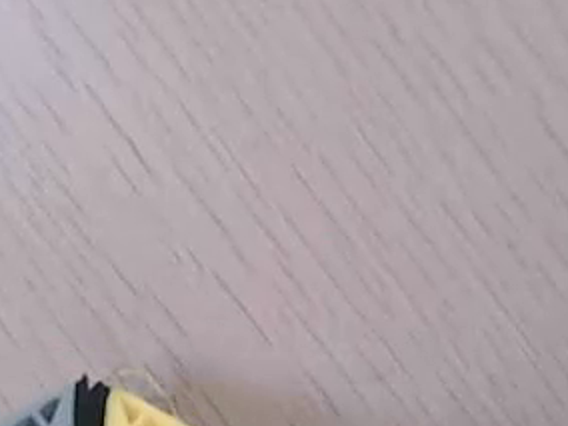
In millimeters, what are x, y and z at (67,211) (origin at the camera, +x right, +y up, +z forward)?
(-32, 0, 131)

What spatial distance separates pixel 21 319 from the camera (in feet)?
0.436

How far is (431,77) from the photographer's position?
0.425 ft

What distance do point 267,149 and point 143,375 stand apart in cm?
3.8

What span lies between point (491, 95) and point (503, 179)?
11mm

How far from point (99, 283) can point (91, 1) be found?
0.040m

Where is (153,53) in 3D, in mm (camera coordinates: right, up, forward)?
(-18, 23, 128)

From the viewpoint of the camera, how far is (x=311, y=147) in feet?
0.427

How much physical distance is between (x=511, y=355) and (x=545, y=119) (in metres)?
0.033

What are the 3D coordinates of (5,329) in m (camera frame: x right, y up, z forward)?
(-0.042, -0.017, 0.133)

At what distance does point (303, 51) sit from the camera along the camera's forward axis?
12.9cm

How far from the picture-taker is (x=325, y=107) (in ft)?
0.425

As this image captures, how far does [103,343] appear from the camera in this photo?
13.3cm

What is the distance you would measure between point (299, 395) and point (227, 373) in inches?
0.43

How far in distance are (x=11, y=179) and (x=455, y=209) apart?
6.3cm

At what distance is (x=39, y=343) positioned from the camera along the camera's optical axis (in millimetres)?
133

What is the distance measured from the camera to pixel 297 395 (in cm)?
13.5

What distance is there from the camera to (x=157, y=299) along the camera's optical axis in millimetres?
133
